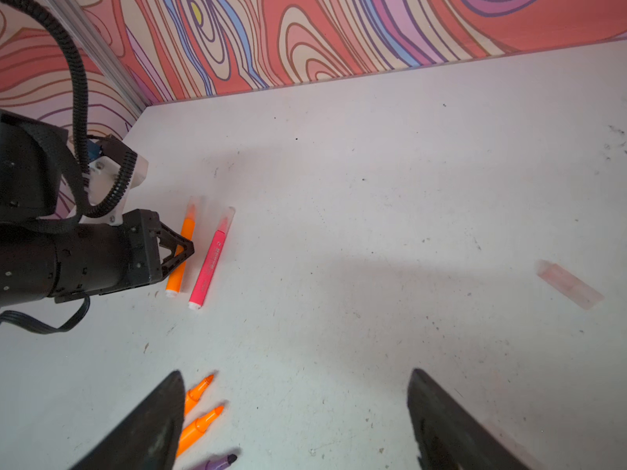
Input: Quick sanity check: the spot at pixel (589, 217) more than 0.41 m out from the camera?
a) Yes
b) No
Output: b
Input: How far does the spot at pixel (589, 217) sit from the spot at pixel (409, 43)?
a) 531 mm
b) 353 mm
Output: b
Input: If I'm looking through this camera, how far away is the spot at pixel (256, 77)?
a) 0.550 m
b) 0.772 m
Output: a
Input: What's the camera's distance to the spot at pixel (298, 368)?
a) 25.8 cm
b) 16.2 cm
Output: a
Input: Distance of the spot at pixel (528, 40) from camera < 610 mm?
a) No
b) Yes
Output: b
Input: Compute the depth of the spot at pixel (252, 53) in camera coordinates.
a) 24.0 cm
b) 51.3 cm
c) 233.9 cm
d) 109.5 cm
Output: b
